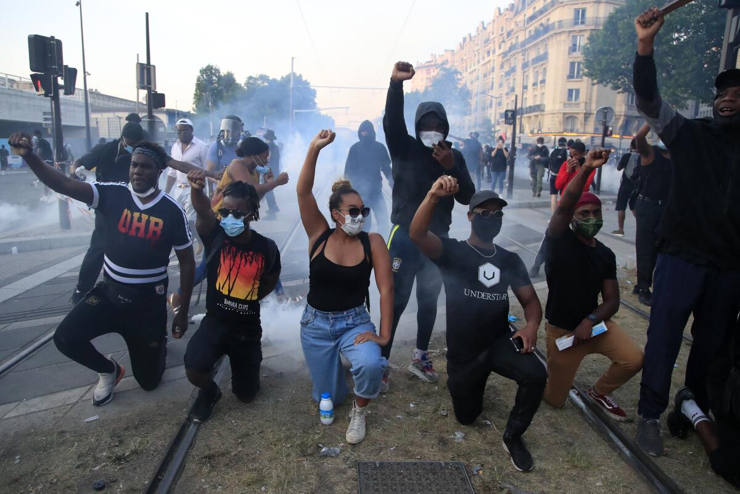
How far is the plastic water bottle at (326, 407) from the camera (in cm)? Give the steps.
Edges: (326, 392), (326, 425)
Actual size ~ 20.8 cm
Size in the image = 425 - 392 = 33 px
Focal length ~ 520 px
Distance from the camera = focal length * actual size / size in the image = 520 * 20.8 / 33 = 327.8 cm
